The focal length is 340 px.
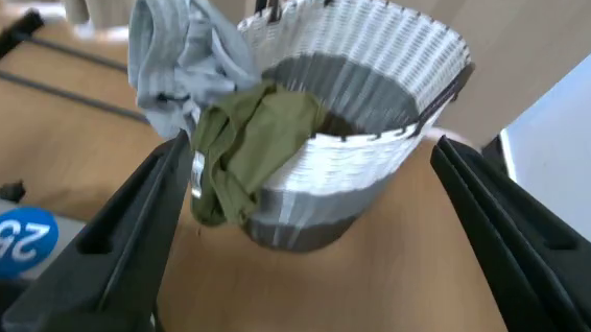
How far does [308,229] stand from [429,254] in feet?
1.442

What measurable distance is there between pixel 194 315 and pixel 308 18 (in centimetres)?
63.6

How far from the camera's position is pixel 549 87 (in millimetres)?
946

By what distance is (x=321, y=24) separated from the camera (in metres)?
0.674

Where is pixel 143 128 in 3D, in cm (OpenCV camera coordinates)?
(-41.8, -10.2, 91.9)

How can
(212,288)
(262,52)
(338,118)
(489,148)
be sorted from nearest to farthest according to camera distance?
(262,52) < (212,288) < (338,118) < (489,148)

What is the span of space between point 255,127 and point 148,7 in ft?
0.550

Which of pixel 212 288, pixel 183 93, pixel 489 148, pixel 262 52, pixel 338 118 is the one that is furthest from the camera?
pixel 489 148

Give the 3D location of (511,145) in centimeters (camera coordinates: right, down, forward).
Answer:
(67.2, -6.4, 106.9)

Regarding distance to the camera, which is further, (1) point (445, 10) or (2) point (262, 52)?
(1) point (445, 10)

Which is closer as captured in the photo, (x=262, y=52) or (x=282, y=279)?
(x=262, y=52)

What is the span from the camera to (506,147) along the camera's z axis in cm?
108.1

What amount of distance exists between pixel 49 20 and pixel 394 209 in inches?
49.00

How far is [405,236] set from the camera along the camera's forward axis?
918mm

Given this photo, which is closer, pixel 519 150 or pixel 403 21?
pixel 403 21

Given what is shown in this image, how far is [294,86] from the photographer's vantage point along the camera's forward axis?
80.5 cm

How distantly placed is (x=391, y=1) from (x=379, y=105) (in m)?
0.264

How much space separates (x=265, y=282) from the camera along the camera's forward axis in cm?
76.8

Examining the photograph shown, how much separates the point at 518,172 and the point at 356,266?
1.899 feet

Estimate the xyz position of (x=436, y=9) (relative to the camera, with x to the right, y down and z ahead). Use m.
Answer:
(0.350, -0.387, 0.840)

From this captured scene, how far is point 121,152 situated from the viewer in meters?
0.867

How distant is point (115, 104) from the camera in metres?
0.950

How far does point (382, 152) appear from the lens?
0.437 m
